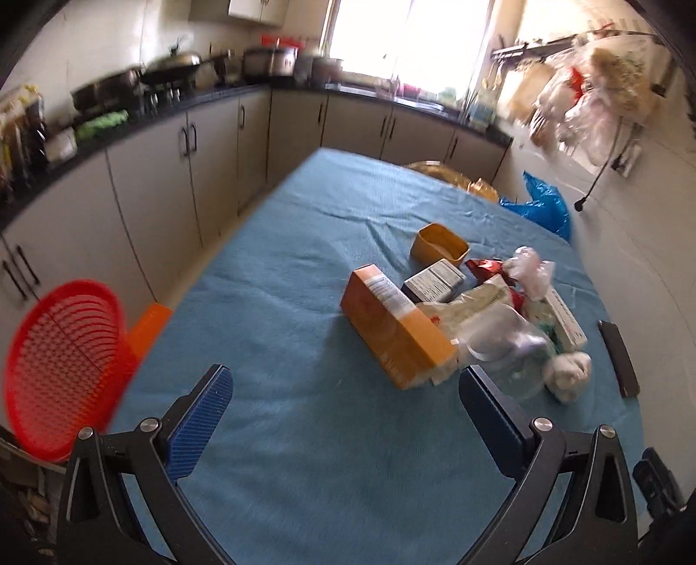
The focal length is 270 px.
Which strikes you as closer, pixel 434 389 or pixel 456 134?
pixel 434 389

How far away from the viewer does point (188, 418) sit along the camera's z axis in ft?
0.22

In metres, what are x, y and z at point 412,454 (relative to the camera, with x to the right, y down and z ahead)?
(0.050, 0.126, 0.171)

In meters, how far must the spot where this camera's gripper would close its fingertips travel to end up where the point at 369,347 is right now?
0.10

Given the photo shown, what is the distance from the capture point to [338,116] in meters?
1.31

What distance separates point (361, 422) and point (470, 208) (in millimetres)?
477

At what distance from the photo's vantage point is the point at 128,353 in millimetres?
179

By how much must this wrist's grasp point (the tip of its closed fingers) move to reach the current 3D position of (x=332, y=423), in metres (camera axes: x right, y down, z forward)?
(-0.010, 0.064, 0.049)

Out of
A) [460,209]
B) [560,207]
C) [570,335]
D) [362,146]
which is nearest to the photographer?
[570,335]

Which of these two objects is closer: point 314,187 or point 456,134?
point 314,187

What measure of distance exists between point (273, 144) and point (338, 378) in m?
1.68

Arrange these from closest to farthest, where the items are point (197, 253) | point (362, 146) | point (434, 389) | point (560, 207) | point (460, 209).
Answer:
point (434, 389), point (460, 209), point (560, 207), point (197, 253), point (362, 146)

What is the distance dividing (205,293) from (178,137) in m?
0.90

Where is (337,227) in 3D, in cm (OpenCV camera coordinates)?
(-1.1, -8.1, 34.6)

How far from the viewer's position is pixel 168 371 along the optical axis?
17.2 centimetres

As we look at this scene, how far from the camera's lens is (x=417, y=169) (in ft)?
3.07

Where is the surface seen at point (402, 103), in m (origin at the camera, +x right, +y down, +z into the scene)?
(0.313, -1.031, 1.197)

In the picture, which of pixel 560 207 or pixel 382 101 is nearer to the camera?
pixel 560 207

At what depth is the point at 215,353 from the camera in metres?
0.20

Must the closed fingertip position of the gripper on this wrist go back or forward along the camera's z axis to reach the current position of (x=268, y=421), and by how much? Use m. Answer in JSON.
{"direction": "forward", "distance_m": 0.039}

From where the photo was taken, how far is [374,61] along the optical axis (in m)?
1.43

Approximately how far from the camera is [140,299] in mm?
806

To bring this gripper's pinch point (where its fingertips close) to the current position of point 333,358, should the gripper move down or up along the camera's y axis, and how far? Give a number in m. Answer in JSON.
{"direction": "down", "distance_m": 0.023}

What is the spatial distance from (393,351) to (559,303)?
0.859 feet

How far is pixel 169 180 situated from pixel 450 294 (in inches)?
40.27

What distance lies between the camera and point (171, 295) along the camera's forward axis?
1011 mm

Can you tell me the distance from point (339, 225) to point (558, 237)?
2.067 ft
